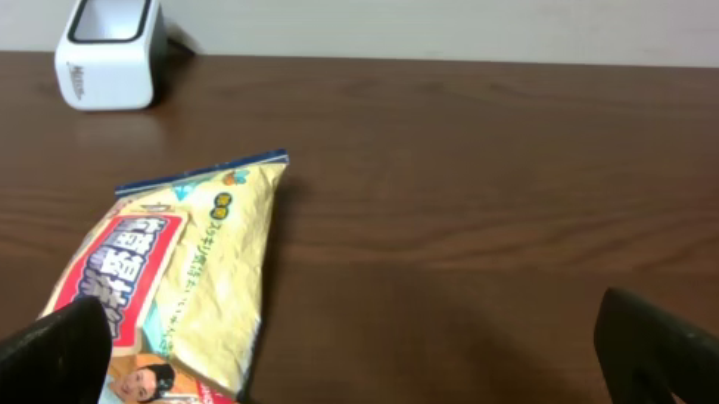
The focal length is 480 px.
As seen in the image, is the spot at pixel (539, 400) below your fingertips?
yes
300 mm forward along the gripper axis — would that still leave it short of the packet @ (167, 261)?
no
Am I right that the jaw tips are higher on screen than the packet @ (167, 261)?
no
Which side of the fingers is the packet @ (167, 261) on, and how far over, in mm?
left by 93
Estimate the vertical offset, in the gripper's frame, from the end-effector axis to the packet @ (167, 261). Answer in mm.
down by 76
